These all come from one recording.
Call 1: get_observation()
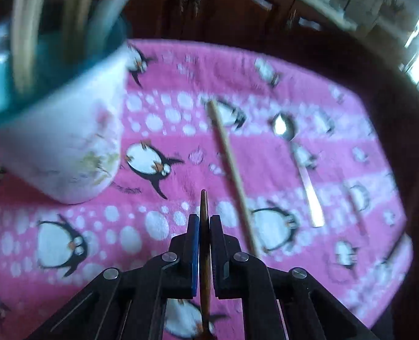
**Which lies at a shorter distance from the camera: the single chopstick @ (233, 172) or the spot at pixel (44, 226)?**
the spot at pixel (44, 226)

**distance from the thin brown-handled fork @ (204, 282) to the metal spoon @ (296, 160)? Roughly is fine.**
0.18 metres

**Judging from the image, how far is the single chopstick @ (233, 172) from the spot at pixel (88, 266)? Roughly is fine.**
0.15 metres

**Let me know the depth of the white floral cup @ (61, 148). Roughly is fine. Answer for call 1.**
0.07 metres

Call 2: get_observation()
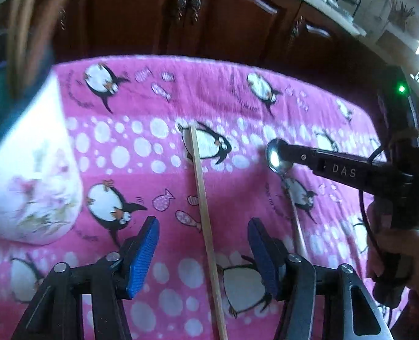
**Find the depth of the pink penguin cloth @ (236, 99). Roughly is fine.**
0.21 metres

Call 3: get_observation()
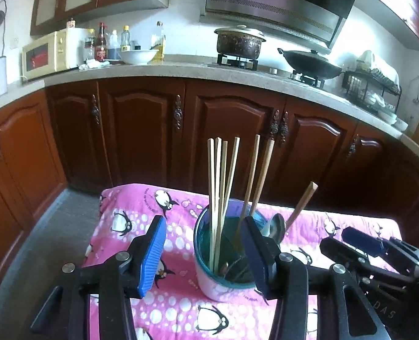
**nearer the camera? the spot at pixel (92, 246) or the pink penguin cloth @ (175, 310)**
the pink penguin cloth @ (175, 310)

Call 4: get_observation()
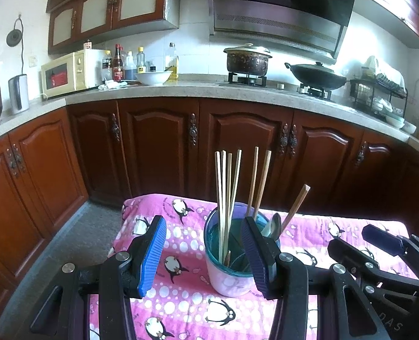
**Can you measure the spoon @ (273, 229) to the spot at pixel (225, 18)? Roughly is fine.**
1.21 metres

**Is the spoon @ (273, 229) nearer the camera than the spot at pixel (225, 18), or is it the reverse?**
the spoon @ (273, 229)

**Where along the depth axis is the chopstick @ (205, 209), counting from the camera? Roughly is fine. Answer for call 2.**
0.16 metres

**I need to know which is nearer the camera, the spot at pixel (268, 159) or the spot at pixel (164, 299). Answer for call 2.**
the spot at pixel (164, 299)

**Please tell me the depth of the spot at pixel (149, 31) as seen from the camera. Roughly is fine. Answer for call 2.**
0.48 metres

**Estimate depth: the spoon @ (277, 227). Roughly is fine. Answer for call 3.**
0.23 metres

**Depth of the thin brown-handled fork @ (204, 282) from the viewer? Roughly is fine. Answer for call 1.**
0.11 metres

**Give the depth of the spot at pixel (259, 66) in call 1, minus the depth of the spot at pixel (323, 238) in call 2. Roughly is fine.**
0.08 metres

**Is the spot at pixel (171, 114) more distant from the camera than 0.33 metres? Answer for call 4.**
yes

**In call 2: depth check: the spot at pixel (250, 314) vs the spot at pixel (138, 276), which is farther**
the spot at pixel (250, 314)

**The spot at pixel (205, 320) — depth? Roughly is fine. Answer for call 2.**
0.11 metres

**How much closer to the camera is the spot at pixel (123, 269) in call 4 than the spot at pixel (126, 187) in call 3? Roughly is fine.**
0.32 metres

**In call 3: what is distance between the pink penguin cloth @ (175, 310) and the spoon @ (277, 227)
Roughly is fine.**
0.20 metres

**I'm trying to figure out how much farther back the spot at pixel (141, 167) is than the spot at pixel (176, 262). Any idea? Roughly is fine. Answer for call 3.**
0.60 metres

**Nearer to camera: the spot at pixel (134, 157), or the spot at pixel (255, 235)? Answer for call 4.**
the spot at pixel (255, 235)

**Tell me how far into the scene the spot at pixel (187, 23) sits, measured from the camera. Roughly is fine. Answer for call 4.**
1.01 metres

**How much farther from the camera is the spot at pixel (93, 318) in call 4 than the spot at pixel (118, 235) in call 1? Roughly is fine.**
0.08 metres

